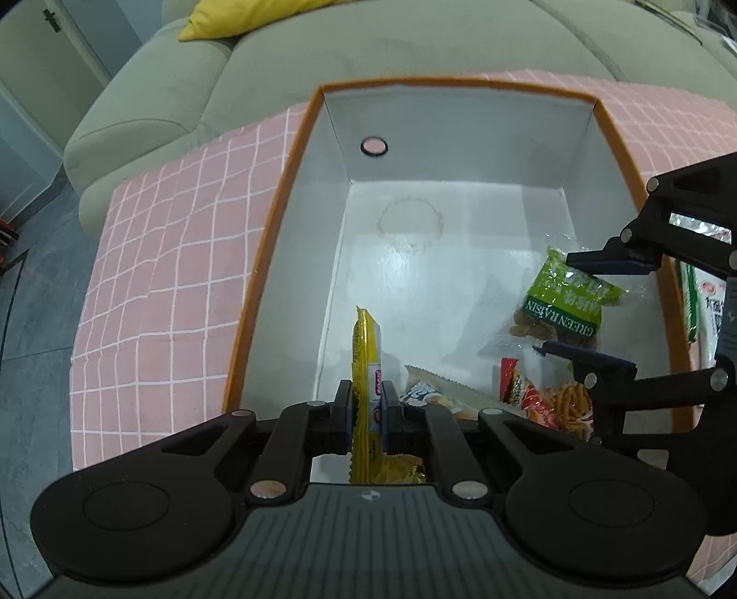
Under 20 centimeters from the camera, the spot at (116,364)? no
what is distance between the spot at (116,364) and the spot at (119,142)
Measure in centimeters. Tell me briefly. As the crow flies, the spot at (116,364) to the spot at (119,142) is 42 centimeters.
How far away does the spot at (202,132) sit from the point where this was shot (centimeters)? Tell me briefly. The spot at (202,132) sits 44 centimeters from the camera.
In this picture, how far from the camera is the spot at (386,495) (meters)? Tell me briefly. From the lens, the spot at (386,495) is about 0.06 meters away.
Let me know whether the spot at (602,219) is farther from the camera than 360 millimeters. no
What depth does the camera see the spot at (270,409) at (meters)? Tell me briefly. The spot at (270,409) is at a depth of 0.17 meters.
